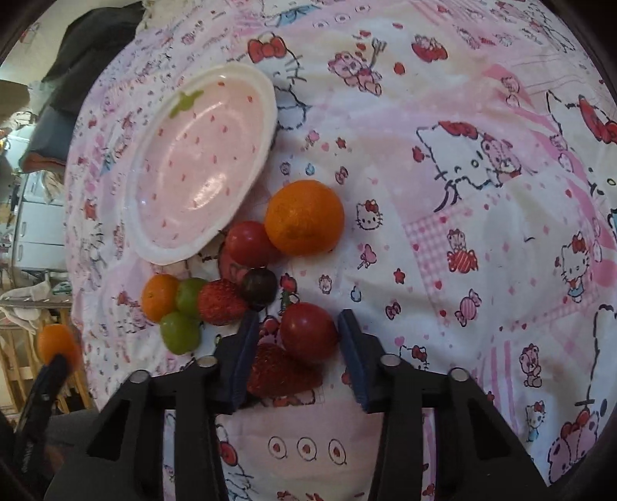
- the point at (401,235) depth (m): 0.113
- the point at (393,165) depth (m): 0.115
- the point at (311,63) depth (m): 0.143
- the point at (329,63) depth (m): 0.137
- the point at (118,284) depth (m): 0.210
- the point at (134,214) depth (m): 0.208
